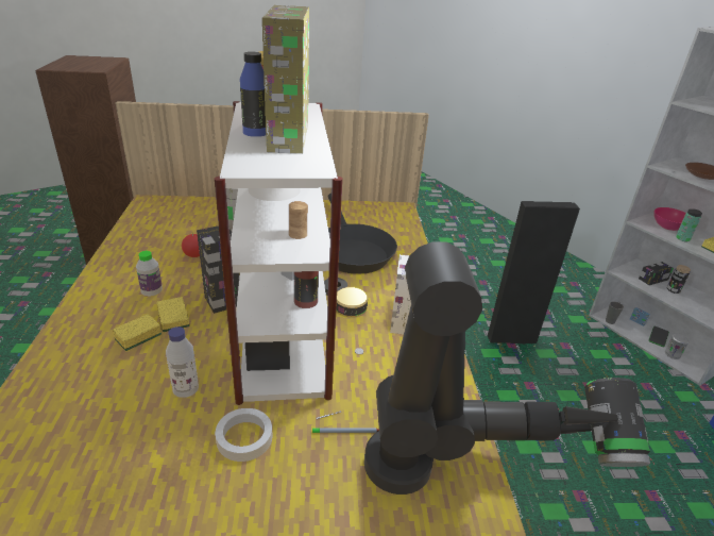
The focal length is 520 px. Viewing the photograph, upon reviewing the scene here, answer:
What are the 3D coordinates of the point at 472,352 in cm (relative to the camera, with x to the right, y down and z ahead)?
(57.1, 42.0, 260.8)

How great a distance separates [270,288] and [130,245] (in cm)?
66.5

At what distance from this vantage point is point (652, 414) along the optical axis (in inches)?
92.02

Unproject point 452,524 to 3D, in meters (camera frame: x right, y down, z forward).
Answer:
(0.156, 0.421, 0.860)

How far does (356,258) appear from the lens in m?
1.531

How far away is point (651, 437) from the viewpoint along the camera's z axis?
2225mm

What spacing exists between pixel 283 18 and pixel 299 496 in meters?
0.767

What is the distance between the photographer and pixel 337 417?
40.70 inches

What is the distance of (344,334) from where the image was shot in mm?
1248

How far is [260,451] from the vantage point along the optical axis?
0.942 meters

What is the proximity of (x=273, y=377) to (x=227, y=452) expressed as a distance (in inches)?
7.93

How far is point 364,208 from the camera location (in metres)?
1.820

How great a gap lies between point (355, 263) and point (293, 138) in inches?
26.48

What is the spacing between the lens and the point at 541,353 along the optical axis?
8.640 ft

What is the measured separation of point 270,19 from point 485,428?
0.741 meters

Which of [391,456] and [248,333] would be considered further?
[248,333]

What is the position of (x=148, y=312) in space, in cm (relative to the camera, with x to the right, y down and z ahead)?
(-51.4, 10.8, 127.2)

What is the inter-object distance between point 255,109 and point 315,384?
555 mm

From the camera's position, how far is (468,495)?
908 mm
